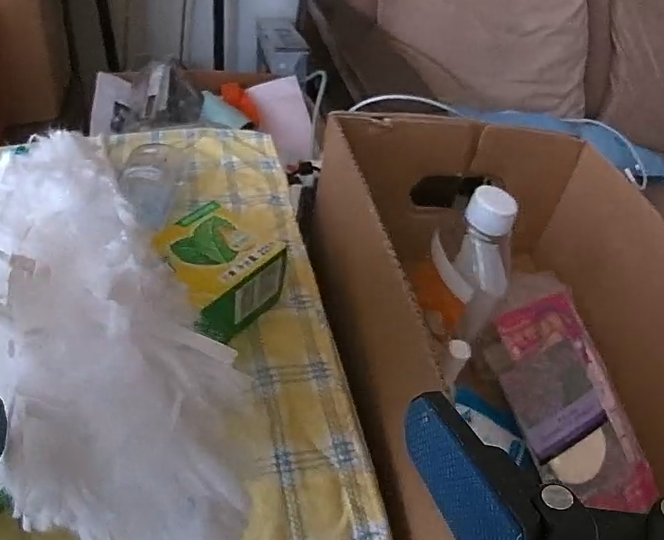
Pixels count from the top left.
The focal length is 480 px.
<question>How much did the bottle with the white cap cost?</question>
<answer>I can't tell its price from the photo.</answer>
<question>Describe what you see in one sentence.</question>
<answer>A fluffy white object, a clear container and a yellow and green box sit on a yellow checked cloth, next to an open cardboard box holding a clear bottle with a white cap and other items, with a sofa behind.</answer>
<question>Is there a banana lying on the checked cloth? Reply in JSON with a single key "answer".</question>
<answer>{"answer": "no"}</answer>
<question>I want to know how far the brown cardboard box at (610,297) is from the yellow-green box at (226,266). In centimetres, please.</question>
<answer>32.7</answer>
